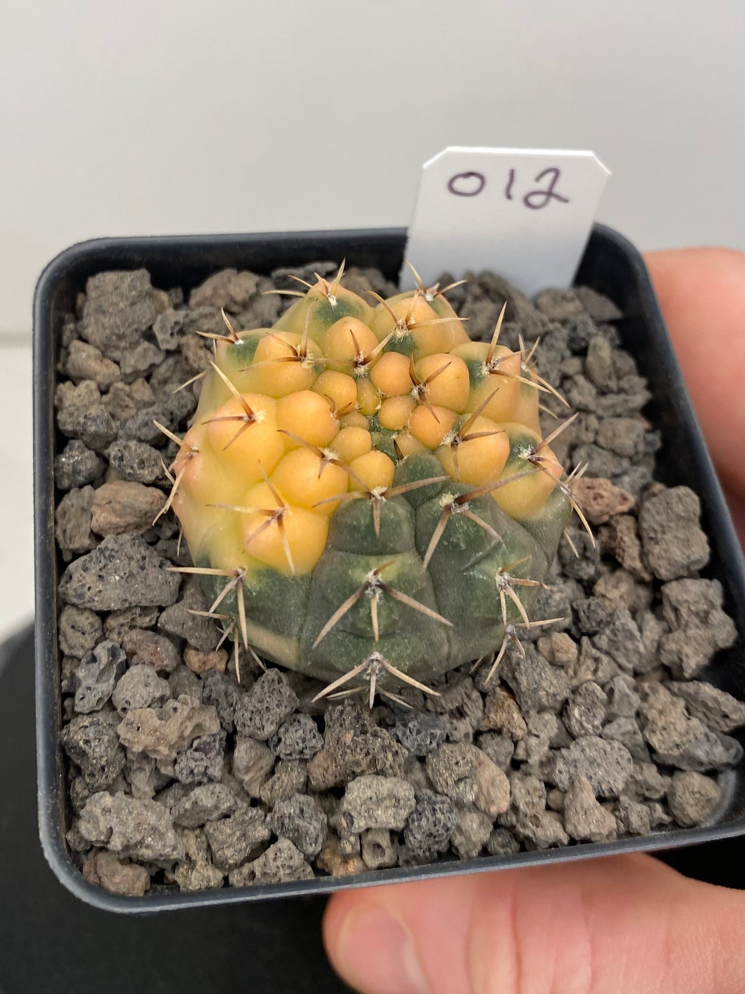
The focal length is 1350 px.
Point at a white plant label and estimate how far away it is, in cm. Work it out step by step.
Location: (503, 215)
Edge pixels: (410, 231), (599, 199)
Size in pixels = √((599 − 410)² + (231 − 199)²) = 192 px
Actual size ≈ 2.3 cm
Depth = focal length × actual size / size in pixels = 1350 × 2.3 / 192 = 16.2 cm
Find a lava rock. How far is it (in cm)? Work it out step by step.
Location: (119, 576)
Edge pixels: (60, 581), (176, 572)
Size in pixels = √((176 − 60)² + (581 − 572)²) = 116 px
Actual size ≈ 1.3 cm
Depth = focal length × actual size / size in pixels = 1350 × 1.3 / 116 = 15.1 cm
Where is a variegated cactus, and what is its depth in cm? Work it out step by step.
Location: (368, 490)
Edge pixels: (303, 293), (434, 675)
Size in pixels = √((434 − 303)² + (675 − 293)²) = 404 px
Actual size ≈ 3.9 cm
Depth = focal length × actual size / size in pixels = 1350 × 3.9 / 404 = 13.0 cm
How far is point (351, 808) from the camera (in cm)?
13.7
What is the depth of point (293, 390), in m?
0.133
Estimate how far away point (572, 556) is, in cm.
15.7
